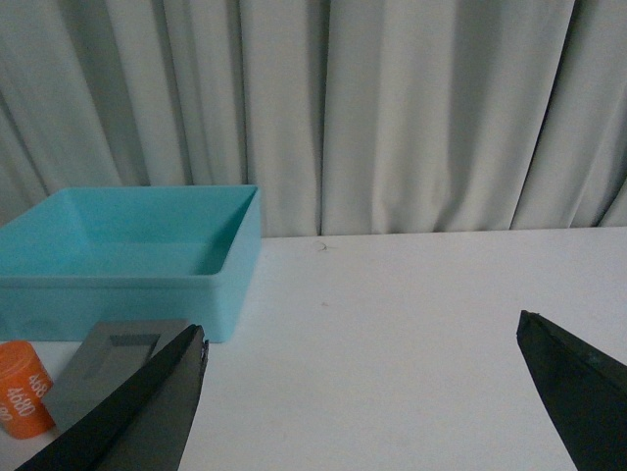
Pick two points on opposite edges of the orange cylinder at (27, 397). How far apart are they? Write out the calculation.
Physical span ≈ 9.2 cm
Edge pixels: (27, 342), (27, 438)
Span in the image = 438 − 342 = 96 px
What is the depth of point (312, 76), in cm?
53.1
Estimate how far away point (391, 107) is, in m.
0.544
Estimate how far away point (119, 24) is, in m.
0.473
